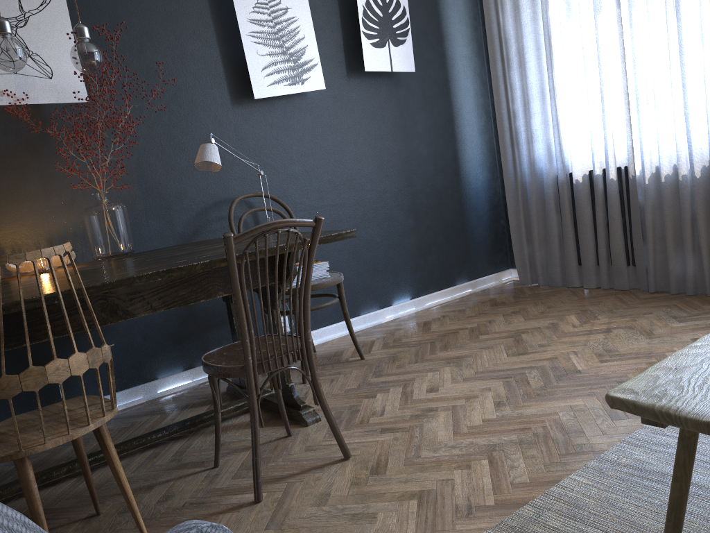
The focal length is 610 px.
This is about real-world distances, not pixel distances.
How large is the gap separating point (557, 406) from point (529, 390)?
198 millimetres

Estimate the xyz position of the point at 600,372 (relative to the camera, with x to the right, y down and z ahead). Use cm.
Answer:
(98, 38, 245)

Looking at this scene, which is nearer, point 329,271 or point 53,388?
point 53,388

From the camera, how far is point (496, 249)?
454 cm

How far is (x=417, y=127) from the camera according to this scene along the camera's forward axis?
4.04m

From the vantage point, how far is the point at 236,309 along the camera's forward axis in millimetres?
1772

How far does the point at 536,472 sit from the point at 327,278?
1.52m

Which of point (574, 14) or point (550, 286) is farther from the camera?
point (550, 286)

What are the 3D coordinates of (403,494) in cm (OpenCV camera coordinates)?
(14, 62, 175)

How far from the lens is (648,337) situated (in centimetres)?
279

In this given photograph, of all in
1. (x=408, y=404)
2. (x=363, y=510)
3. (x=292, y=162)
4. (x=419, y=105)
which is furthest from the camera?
(x=419, y=105)

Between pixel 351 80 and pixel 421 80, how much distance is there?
22.7 inches

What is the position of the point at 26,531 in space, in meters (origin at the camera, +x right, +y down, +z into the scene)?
(-0.21, 0.16, 0.39)

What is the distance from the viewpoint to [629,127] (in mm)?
3476

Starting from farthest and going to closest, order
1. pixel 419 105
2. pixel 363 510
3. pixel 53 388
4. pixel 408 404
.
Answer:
pixel 419 105 > pixel 53 388 > pixel 408 404 > pixel 363 510

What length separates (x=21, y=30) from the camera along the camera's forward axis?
259 centimetres

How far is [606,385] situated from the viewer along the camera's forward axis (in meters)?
2.31

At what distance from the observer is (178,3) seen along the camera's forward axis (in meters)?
3.08

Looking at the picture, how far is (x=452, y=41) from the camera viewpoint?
13.8ft

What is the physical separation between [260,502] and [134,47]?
2239mm

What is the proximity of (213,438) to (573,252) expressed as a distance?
2.63 meters

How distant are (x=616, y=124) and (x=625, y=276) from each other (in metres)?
0.90
